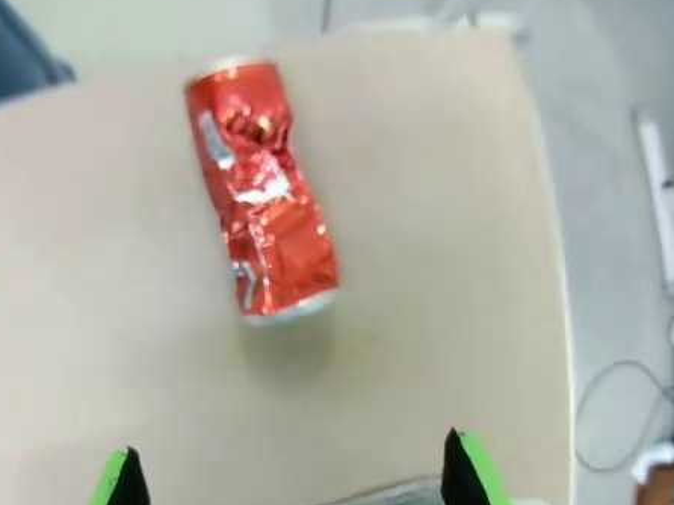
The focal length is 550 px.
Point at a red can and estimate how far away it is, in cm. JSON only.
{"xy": [259, 210], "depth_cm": 25.5}
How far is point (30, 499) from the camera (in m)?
0.314
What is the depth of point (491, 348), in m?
0.317
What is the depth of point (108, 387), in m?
0.307
